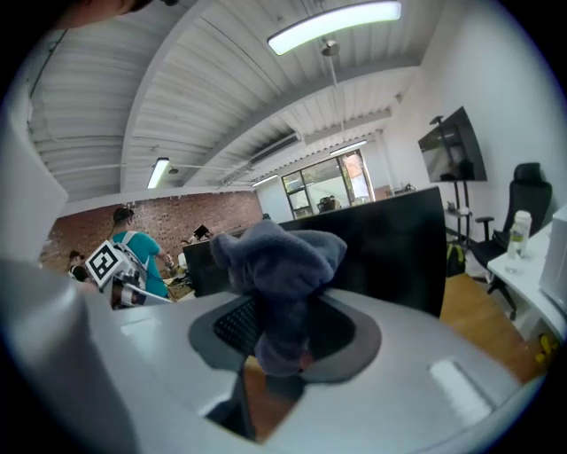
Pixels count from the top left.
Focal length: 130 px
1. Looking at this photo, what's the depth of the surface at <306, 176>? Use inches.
Looks like 216.1 in.
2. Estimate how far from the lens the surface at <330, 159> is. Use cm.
Somewhere near 491.7 cm.
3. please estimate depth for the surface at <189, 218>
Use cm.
It's roughly 335.8 cm from the lens.
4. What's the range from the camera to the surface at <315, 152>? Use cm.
Close to 476.7 cm.
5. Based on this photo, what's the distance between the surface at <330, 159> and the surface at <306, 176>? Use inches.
Looks like 48.2 in.
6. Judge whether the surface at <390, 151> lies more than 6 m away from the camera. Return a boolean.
False
